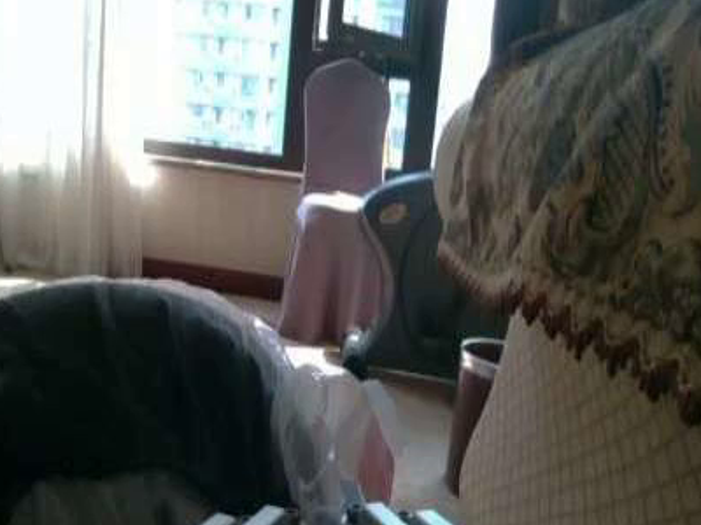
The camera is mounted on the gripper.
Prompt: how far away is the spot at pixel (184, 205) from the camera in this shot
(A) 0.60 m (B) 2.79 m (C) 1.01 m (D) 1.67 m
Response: B

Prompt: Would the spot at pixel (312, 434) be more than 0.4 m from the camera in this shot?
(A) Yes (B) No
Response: B

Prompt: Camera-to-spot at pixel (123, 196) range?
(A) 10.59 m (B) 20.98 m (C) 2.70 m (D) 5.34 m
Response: C

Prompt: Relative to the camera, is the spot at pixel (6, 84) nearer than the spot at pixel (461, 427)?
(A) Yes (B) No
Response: B

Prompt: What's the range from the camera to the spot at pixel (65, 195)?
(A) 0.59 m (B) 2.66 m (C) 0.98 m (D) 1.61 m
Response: B

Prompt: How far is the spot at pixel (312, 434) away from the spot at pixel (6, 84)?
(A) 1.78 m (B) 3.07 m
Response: B

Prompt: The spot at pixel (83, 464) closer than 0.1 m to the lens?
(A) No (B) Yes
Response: A

